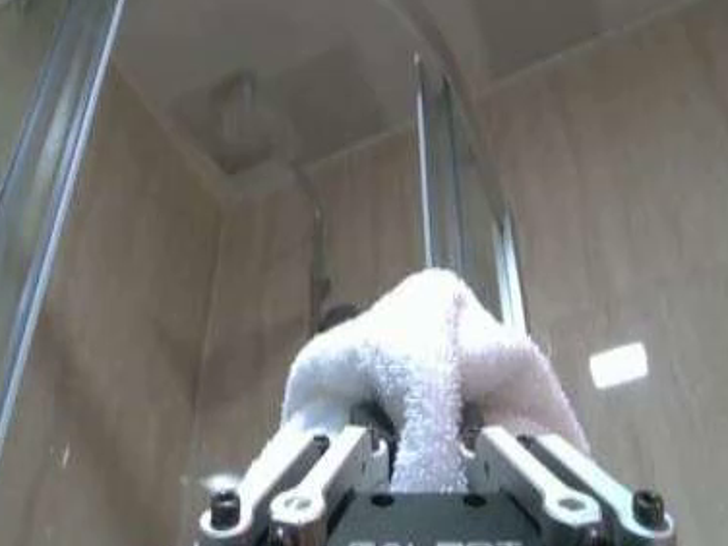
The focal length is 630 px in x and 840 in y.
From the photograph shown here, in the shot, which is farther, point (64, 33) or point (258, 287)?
point (258, 287)

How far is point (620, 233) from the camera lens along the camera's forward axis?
1.353 m

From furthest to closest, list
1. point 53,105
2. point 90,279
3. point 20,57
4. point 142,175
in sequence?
point 142,175, point 90,279, point 20,57, point 53,105

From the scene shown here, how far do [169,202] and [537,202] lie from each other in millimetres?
975

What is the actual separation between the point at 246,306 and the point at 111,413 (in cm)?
43.3

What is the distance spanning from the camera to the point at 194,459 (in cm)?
159.5

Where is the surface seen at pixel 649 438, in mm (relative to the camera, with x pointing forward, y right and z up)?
(1169, 531, -229)

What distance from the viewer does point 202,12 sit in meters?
1.508

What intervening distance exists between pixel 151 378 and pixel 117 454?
0.582 ft

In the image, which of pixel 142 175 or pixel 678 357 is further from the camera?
pixel 142 175

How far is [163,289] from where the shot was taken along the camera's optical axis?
1636 millimetres

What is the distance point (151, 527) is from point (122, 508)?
3.51 inches

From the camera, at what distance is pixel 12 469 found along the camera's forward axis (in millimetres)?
1160

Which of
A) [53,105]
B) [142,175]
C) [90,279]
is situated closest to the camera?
[53,105]

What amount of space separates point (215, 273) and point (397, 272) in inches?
22.97

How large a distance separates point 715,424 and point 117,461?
1.203 m

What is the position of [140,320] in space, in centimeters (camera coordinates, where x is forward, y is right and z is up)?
(154.3, -54.0, -8.3)

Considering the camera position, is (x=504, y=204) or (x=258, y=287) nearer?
(x=504, y=204)

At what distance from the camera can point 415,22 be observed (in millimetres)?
1107

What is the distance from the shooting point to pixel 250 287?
5.762ft

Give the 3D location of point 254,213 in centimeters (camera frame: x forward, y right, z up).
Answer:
(187.5, -32.5, 13.6)

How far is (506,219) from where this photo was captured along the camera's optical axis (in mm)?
1438

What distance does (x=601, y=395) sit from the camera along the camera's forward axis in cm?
123.9
